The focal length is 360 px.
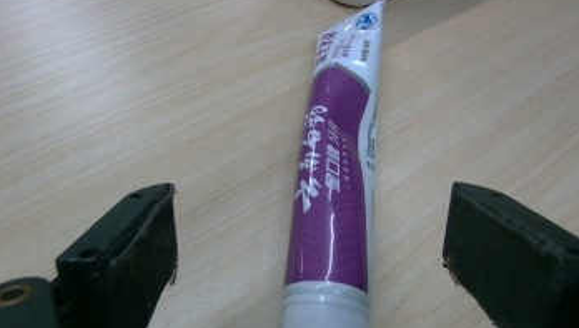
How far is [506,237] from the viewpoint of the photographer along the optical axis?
7.5 cm

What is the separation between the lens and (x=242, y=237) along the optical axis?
0.149 meters

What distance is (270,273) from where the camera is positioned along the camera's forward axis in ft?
0.460

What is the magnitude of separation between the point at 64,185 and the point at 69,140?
1.07 inches

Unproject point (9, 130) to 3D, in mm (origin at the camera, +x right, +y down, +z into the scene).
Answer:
(-140, -17, 177)

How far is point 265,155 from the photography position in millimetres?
176

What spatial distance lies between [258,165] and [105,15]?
0.164m

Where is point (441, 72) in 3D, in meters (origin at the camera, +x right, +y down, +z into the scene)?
(0.091, -0.055, 0.219)

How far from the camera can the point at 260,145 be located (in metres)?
0.179

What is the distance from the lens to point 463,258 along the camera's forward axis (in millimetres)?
89

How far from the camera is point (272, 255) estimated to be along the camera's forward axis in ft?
0.475

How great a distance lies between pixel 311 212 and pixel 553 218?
11.5 centimetres

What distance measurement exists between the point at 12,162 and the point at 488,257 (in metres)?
0.195

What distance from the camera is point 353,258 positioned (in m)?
0.120

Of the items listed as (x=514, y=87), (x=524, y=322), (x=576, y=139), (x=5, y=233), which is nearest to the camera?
(x=524, y=322)

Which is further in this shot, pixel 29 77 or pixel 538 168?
pixel 29 77

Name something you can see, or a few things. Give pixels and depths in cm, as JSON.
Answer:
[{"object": "toothpaste tube", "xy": [333, 177], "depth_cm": 13.7}]
